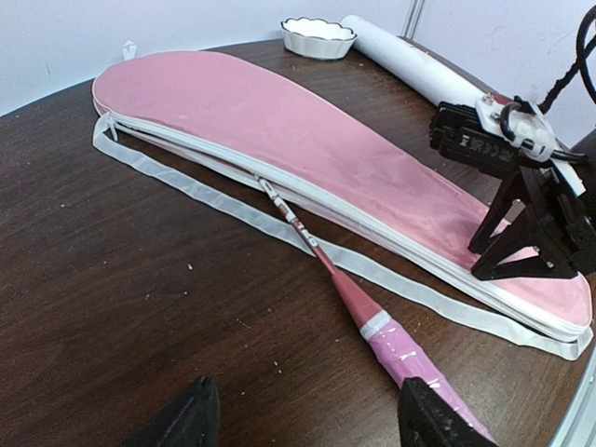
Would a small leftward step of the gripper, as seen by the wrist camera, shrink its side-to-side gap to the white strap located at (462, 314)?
No
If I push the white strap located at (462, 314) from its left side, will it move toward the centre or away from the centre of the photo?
Away from the centre
